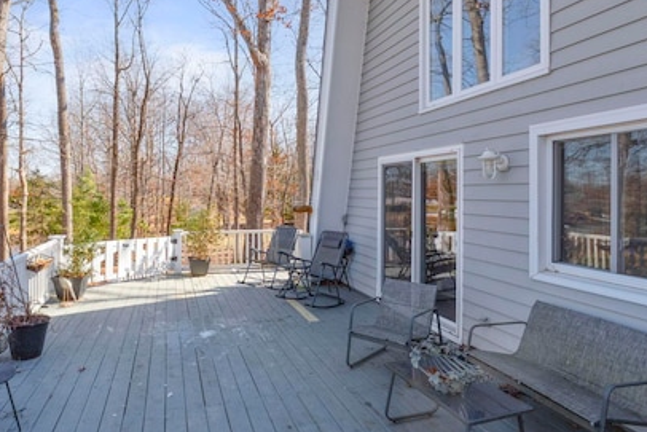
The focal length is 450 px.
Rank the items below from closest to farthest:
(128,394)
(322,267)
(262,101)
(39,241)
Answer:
(128,394), (322,267), (262,101), (39,241)

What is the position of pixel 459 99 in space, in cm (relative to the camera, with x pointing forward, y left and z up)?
(449, -131, 115)

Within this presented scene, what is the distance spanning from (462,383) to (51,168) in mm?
18573

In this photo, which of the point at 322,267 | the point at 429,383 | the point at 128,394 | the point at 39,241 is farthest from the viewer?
the point at 39,241

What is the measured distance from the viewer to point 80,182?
1562 centimetres

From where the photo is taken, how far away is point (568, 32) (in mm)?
3317

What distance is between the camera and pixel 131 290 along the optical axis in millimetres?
6696

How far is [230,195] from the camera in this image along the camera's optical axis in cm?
2084

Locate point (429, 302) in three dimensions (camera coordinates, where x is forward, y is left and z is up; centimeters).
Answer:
(401, -88, -72)

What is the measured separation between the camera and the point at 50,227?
16.7 meters

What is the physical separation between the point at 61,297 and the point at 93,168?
14255 millimetres

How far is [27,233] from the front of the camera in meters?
16.6

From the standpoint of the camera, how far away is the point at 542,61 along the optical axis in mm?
3514

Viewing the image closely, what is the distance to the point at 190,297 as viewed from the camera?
637 cm

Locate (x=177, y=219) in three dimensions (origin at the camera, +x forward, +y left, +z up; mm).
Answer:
(14714, 4918, -89)

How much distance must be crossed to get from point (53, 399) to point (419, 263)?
12.4 ft

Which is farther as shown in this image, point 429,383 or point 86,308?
point 86,308

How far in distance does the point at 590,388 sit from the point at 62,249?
21.1 feet

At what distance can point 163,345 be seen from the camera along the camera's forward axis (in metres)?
4.43

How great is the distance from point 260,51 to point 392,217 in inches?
224

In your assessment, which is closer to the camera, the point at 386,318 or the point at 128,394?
the point at 128,394

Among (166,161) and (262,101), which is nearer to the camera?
(262,101)

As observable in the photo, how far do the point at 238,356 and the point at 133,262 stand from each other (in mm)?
4150
